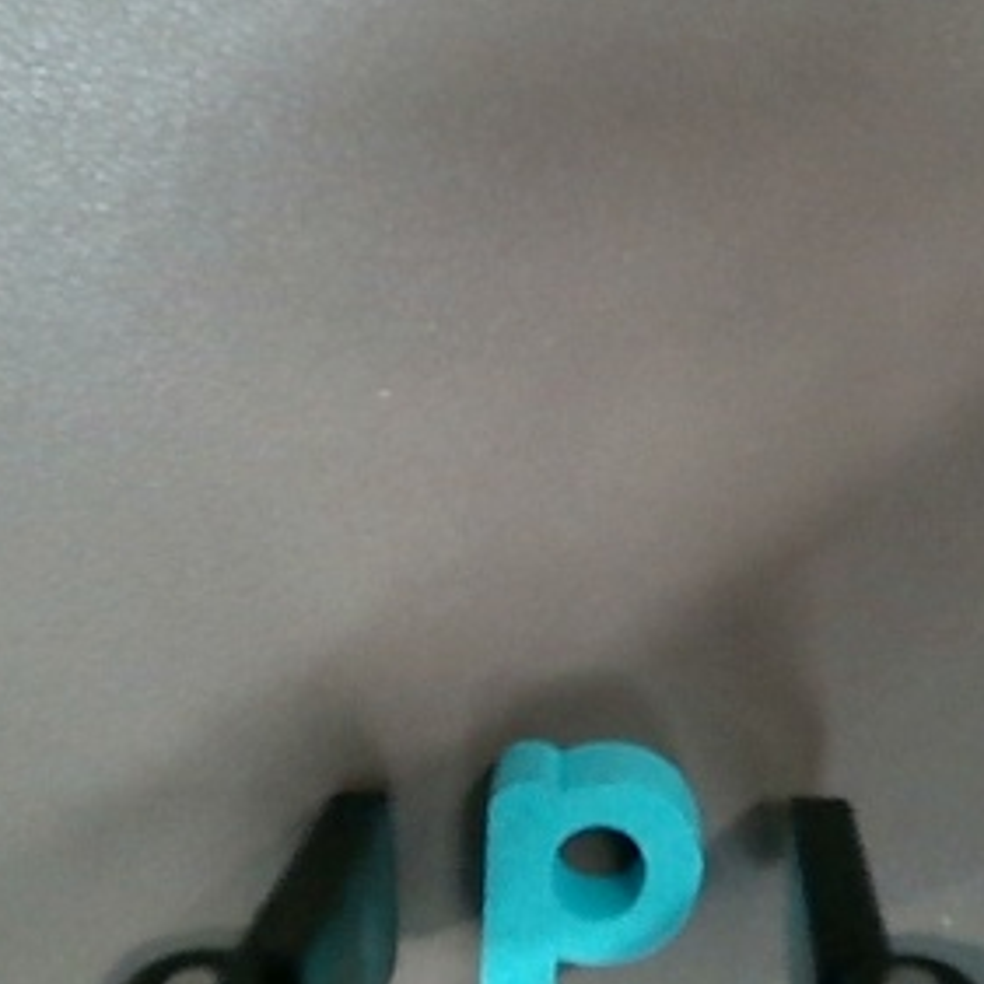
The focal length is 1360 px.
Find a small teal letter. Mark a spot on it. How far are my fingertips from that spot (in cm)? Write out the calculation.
Where the fingertips would meet: at (599, 873), depth: about 16.4 cm
Small teal letter: at (551, 915), depth: about 14.9 cm
Forward = object depth - fingertip depth = 14.9 - 16.4 = -1.5 cm
Right of the fingertips: about -0.4 cm
Down from the fingertips: about -0.1 cm
Distance = sqrt(forward^2 + right^2 + down^2) = sqrt((-1.5)^2 + (-0.4)^2 + (-0.1)^2) = 1.6 cm
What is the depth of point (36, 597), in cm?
14.7
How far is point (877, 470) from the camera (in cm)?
15.0
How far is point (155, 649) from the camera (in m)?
0.149
